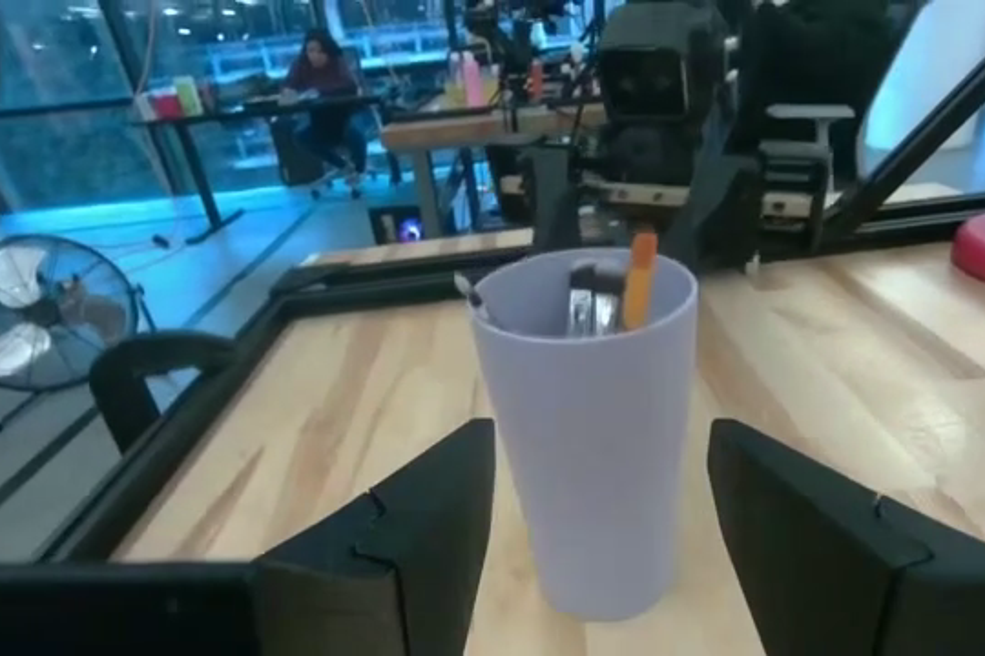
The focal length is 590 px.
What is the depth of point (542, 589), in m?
0.25
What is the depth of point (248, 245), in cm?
365.9
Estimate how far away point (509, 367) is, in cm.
18.0
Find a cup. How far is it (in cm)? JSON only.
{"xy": [584, 423], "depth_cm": 18.3}
